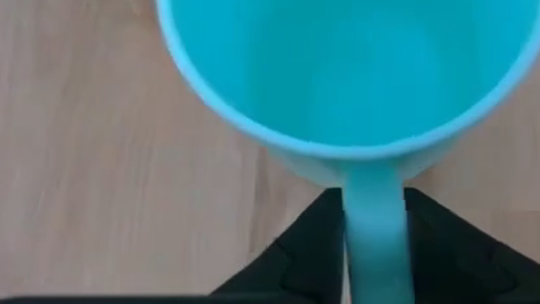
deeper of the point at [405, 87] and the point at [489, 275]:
point at [405, 87]
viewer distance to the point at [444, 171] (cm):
16
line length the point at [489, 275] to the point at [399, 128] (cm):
9
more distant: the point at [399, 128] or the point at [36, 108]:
point at [36, 108]
